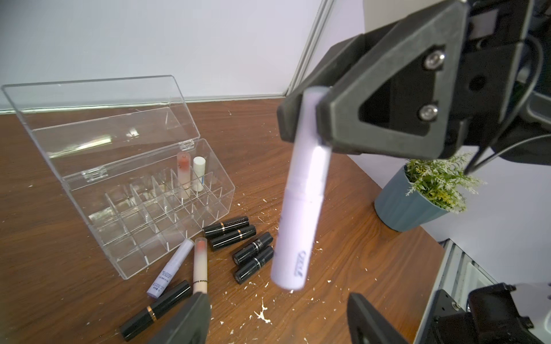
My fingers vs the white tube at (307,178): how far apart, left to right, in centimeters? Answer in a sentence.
The left/right gap between the gripper fingers and the white tube at (307,178) measures 1.3 centimeters right.

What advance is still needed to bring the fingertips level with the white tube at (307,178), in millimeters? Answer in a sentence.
In the pointing direction, the distance still to close between the jaws and the white tube at (307,178) is 11 millimeters.

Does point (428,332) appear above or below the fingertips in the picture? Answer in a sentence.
Point (428,332) appears below the fingertips in the picture.

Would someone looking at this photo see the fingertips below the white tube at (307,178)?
Yes.

